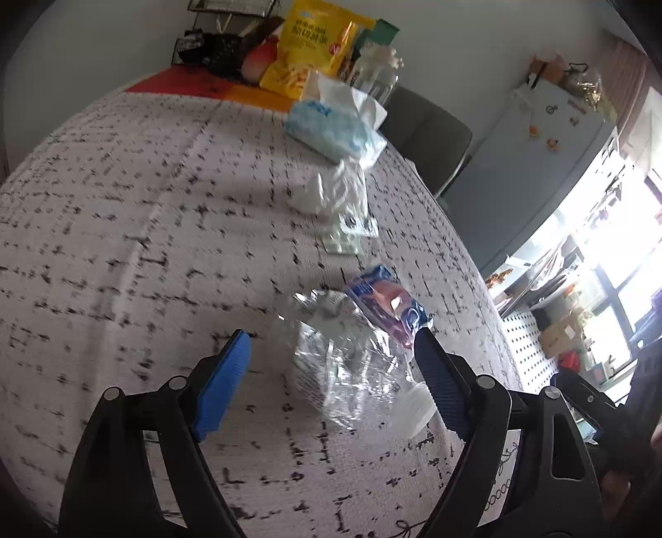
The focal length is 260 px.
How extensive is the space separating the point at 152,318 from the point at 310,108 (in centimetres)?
34.4

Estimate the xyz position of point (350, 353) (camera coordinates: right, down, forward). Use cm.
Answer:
(1.2, 5.1, 14.3)

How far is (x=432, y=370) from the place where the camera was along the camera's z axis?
0.085m

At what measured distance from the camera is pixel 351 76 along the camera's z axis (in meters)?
0.488

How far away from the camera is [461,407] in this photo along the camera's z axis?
6.1 centimetres

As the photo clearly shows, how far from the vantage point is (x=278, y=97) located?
0.502 m

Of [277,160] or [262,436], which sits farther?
[277,160]

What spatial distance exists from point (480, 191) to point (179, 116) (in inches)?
49.97

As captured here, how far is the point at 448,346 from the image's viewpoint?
21.7 cm

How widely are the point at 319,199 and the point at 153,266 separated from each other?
150 millimetres

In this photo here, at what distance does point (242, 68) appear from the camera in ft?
1.609

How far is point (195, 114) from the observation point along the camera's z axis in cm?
30.3

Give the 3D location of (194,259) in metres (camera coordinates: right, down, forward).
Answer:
(-0.097, -0.004, 0.165)

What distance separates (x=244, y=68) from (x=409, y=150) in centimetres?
62.1

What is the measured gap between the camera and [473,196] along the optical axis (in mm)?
1124

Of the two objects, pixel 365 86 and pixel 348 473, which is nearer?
pixel 348 473

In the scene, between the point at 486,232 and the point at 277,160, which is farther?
the point at 486,232

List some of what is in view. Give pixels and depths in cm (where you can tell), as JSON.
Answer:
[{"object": "crumpled white tissue", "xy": [331, 190], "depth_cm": 22.5}, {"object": "tissue pack", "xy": [331, 128], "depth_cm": 33.0}, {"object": "pill blister", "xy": [347, 236]}, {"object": "blue wrapper", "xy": [389, 301], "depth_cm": 18.8}, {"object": "yellow snack bag", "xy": [314, 45]}, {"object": "crushed clear bottle", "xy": [339, 364]}]
